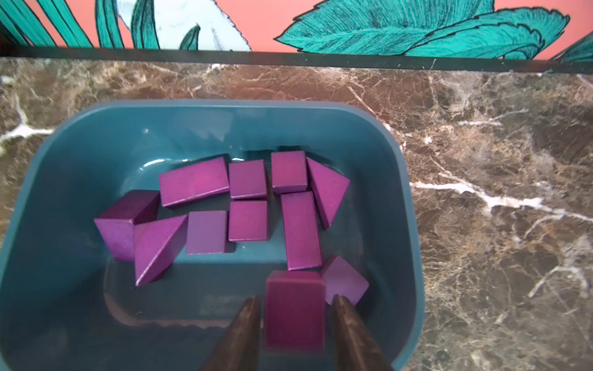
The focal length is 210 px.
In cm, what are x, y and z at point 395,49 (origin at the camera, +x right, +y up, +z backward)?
(13.1, 16.9, -26.6)

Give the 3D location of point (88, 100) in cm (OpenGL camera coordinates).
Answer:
(-21.9, 9.1, -22.2)

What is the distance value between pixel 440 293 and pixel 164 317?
0.233 m

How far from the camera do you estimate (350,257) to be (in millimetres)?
182

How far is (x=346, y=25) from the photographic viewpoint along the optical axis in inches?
9.53

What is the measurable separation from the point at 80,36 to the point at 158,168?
0.698ft

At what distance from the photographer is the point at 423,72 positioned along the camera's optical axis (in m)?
0.239

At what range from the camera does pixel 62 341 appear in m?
0.129

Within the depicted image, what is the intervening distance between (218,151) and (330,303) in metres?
0.152

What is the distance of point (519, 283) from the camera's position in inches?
7.25

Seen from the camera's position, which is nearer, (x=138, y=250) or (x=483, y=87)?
(x=138, y=250)

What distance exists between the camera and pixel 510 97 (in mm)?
233

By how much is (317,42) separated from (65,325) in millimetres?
335

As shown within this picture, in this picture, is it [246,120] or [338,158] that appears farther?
[338,158]

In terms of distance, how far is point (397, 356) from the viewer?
11.1 centimetres

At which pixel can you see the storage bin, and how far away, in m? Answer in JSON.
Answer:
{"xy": [80, 153], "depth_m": 0.152}

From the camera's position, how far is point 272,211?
0.626ft

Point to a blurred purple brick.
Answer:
(295, 308)

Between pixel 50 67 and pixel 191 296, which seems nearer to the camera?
pixel 191 296
